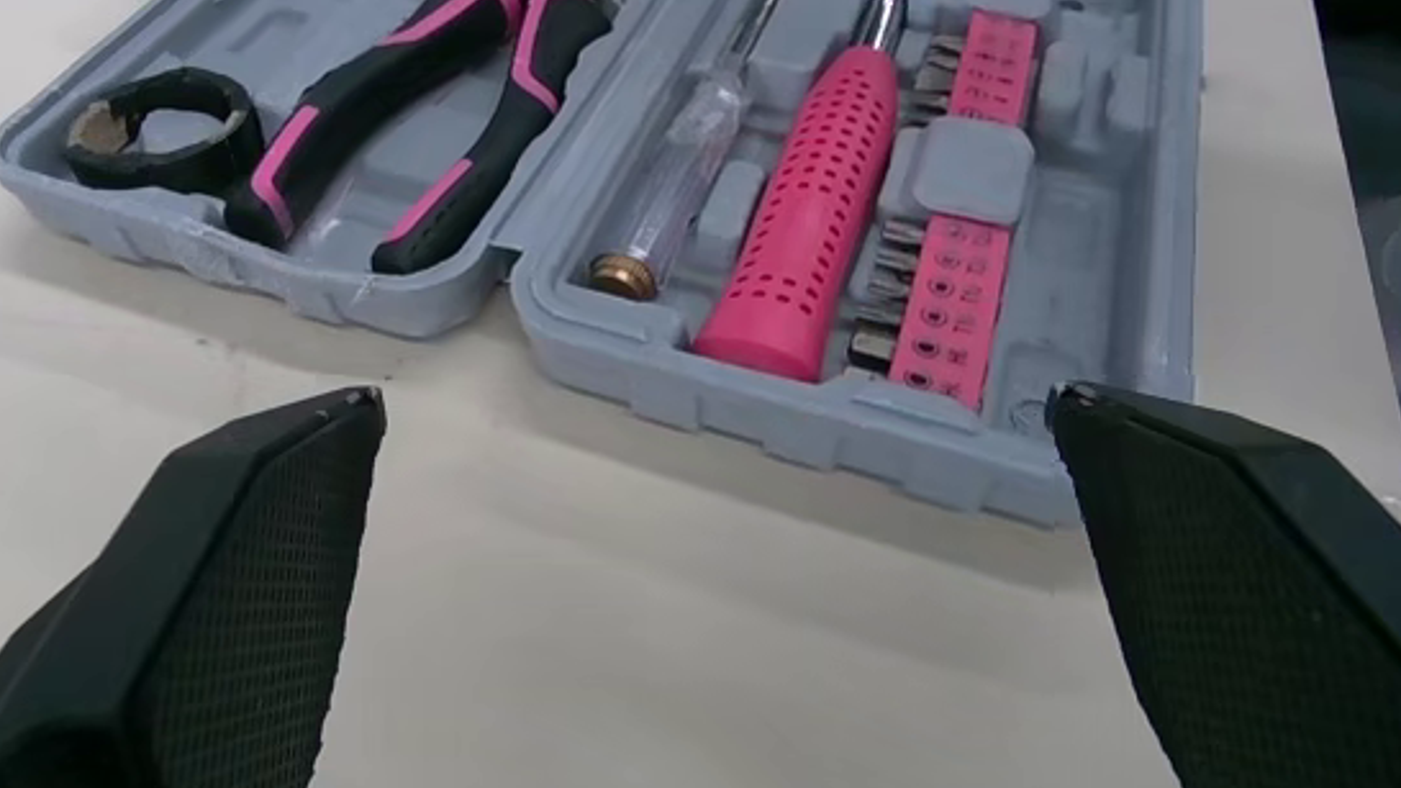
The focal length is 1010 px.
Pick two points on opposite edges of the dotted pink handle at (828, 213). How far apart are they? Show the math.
Physical size ≈ 2.1 cm
Opposite edges: (765, 194), (865, 225)
Size in pixels = sqrt((865 - 765)^2 + (225 - 194)^2) = 105 px
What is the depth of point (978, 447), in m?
0.16
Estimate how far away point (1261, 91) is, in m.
0.26
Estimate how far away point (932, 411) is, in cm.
16.6
